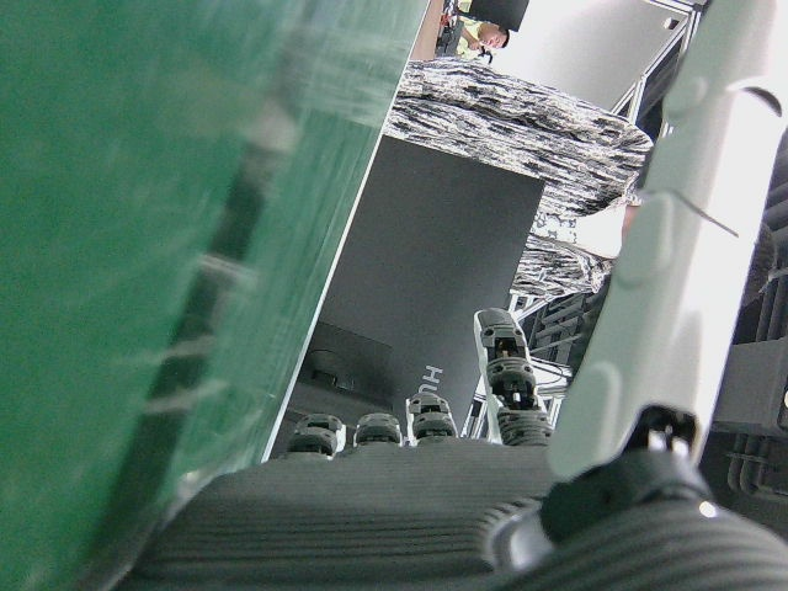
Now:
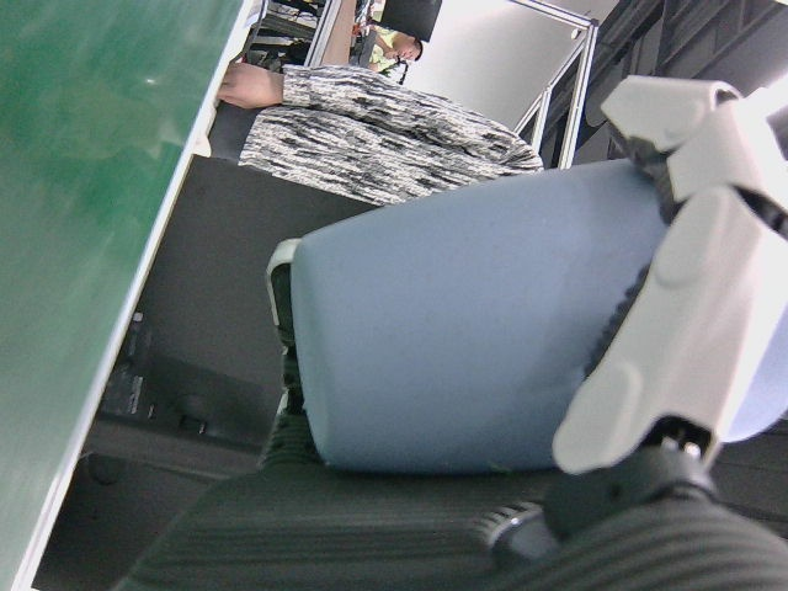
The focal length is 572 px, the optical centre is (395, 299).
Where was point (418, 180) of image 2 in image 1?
[525, 164]
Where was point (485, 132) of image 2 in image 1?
[596, 117]
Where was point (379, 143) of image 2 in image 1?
[488, 127]
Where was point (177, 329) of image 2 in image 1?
hidden
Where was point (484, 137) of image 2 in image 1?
[595, 122]
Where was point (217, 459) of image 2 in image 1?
[354, 412]
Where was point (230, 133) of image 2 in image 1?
hidden
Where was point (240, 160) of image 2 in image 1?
hidden
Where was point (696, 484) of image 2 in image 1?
on the gripper
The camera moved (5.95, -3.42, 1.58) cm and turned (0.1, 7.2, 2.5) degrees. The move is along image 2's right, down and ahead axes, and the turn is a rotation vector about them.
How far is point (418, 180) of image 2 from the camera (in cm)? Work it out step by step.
In image 1: (525, 164)
Lens distortion: small
Without the rotation = (525, 164) rotated by (-0.1, -7.2, -2.5) degrees = (445, 164)
Parallax in x = 445 - 418 = 27 px
Pixels from centre = 445 - 395 = 50 px
Depth = (focal length * move right - pixels from centre * move ahead) / parallax = (572 * 5.95 - 50 * 1.58) / 27 = (3403.4 - 79) / 27 = 3324.4 / 27 = 123.1 cm
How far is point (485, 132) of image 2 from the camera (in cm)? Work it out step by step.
In image 1: (596, 117)
Lens distortion: small
Without the rotation = (596, 117) rotated by (-0.1, -7.2, -2.5) degrees = (511, 118)
Parallax in x = 511 - 485 = 26 px
Pixels from centre = 511 - 395 = 116 px
Depth = (focal length * move right - pixels from centre * move ahead) / parallax = (572 * 5.95 - 116 * 1.58) / 26 = (3403.4 - 183.28) / 26 = 3220.12 / 26 = 123.9 cm
